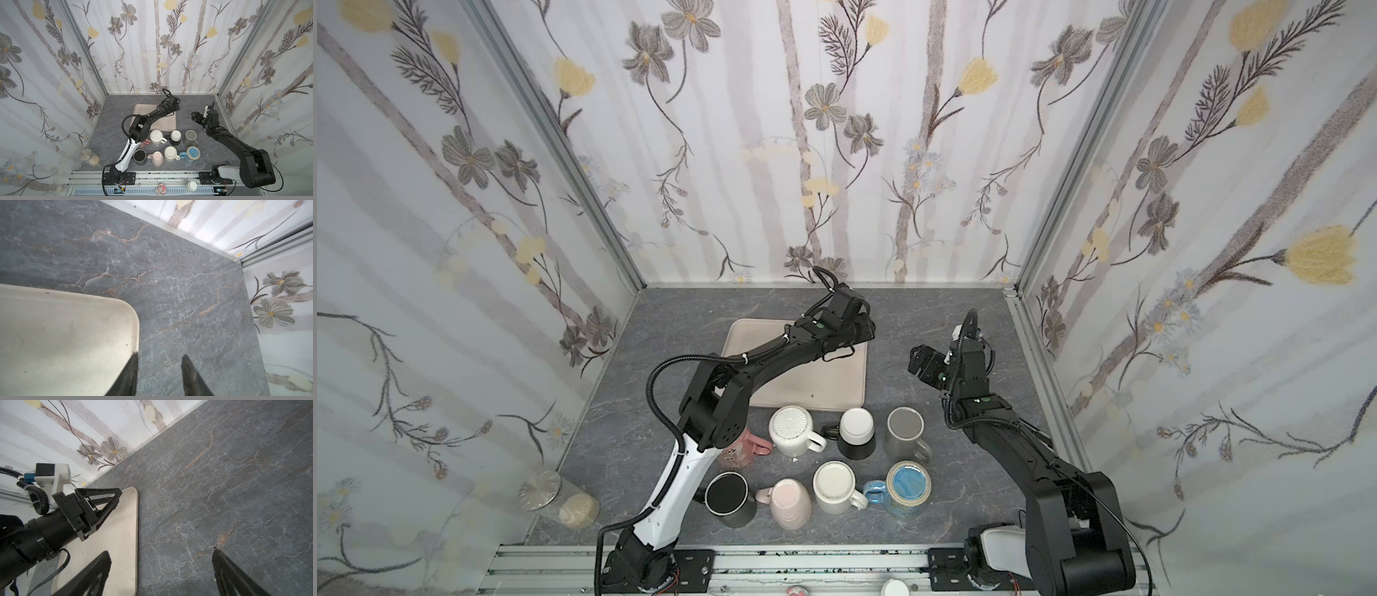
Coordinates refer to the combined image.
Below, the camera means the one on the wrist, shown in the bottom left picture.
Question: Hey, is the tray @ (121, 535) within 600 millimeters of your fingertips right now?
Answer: Yes

